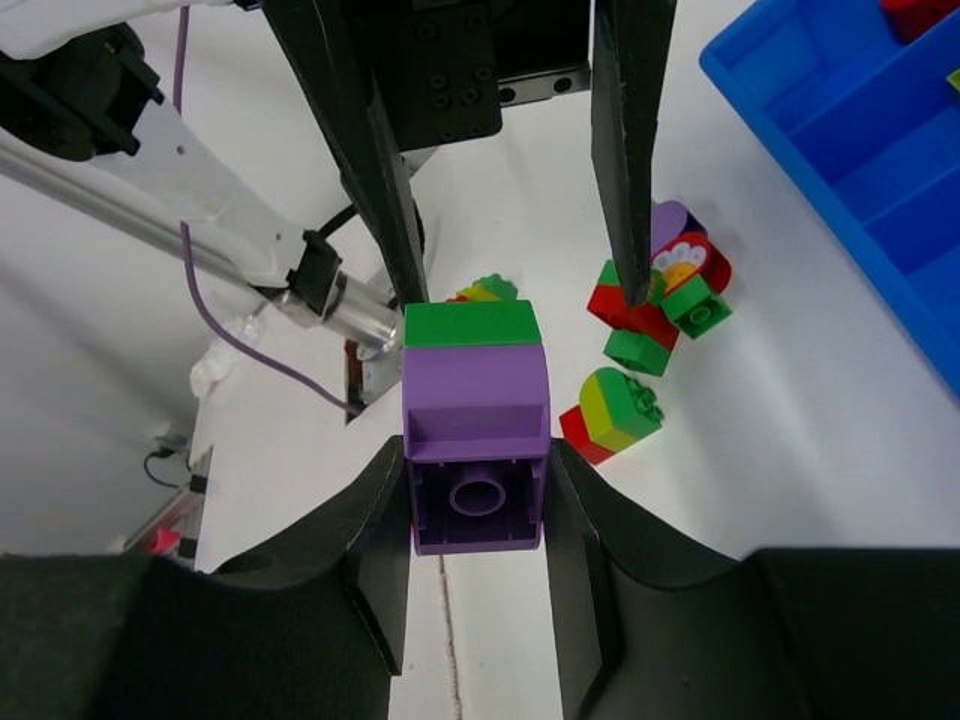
Query: If some code reports x(the purple lego at (474,401)) > x(the green lego at (692,306)) for this photo, which way across the image, right or left, does its x-axis run?
Result: left
Query: Which side of the green lego at (692,306), left or right as the camera sees it, would you poke so that it slides farther from the green brick at (438,323)?
Result: left
Query: To nest the green brick at (438,323) onto the yellow-green lego brick at (605,434), which horizontal direction must the green brick at (438,323) move as the camera sees it: left or right?
Result: right
Query: Rotate this image 180 degrees: would the green brick at (438,323) then appear lower than the yellow-green lego brick at (605,434)?
Result: yes
